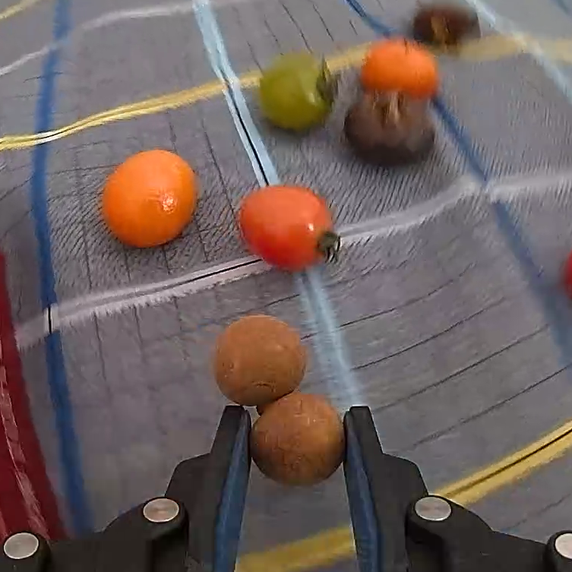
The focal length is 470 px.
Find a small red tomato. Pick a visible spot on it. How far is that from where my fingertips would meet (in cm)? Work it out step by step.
Where the fingertips would meet: pixel (296, 422), depth ~ 13.1 cm
Small red tomato: pixel (286, 226), depth ~ 16.6 cm
Forward = object depth - fingertip depth = 16.6 - 13.1 = 3.5 cm
Right of the fingertips ~ -0.4 cm
Down from the fingertips ~ -6.1 cm
Total distance = sqrt(forward**2 + right**2 + down**2) = sqrt(3.5**2 + (-0.4)**2 + (-6.1)**2) = 7.0 cm
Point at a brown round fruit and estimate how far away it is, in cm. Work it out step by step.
Location: (298, 431)
Edges: (251, 438), (343, 438)
Size in pixels = 343 - 251 = 92 px
Actual size ~ 2.1 cm
Depth = focal length * actual size / size in pixels = 470 * 2.1 / 92 = 10.7 cm
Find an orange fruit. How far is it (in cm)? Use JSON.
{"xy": [150, 191], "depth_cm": 16.7}
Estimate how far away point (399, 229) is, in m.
0.193
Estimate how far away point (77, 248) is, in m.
0.184
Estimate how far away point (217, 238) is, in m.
0.190
